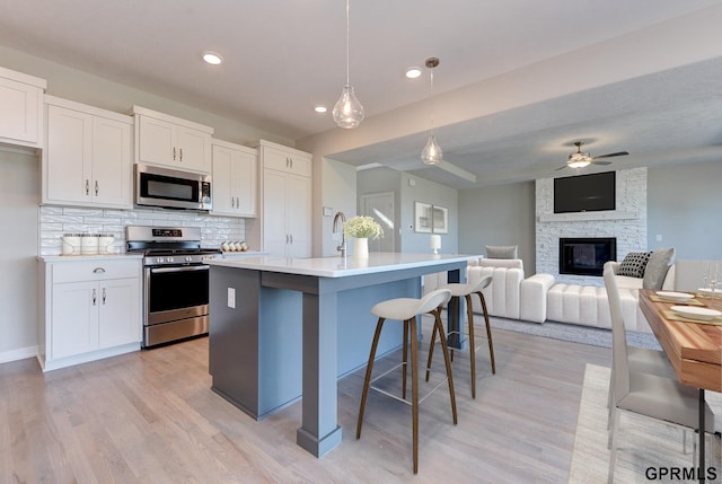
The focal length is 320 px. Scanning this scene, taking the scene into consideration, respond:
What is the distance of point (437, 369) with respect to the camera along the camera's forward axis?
2.65m

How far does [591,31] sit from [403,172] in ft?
15.1

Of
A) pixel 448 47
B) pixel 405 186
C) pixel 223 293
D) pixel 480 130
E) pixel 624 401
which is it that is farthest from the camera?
pixel 405 186

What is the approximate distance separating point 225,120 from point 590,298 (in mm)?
5179

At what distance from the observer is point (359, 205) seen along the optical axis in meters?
7.83

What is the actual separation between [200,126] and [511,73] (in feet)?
11.1

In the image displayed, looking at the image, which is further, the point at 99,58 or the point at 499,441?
the point at 99,58

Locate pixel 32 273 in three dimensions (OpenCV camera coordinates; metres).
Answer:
(-3.07, 0.30, 2.97)

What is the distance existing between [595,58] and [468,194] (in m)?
6.52

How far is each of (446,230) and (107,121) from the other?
7.25 metres

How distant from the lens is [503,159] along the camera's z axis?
654 centimetres

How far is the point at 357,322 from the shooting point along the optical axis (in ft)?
8.61

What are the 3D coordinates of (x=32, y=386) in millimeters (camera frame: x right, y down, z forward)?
(-2422, 1063, 2342)

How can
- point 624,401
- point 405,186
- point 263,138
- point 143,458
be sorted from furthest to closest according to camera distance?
point 405,186
point 263,138
point 143,458
point 624,401

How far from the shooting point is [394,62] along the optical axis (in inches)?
115

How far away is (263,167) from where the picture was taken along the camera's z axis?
4270 millimetres

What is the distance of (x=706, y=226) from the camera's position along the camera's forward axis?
5.96 meters

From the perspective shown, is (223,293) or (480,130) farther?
(480,130)

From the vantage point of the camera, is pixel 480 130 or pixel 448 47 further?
pixel 480 130

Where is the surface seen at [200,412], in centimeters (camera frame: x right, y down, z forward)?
(-100, 106, 199)

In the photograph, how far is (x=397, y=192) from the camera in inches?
276

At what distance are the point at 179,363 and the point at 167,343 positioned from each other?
2.23 ft

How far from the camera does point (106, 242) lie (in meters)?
3.25
